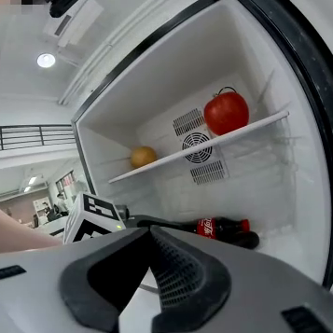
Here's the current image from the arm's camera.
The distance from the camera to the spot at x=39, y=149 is 320 cm.
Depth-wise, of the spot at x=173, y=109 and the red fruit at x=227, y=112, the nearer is the red fruit at x=227, y=112.
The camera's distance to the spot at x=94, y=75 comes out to 362 cm.
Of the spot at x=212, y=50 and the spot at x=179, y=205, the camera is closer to the spot at x=212, y=50.
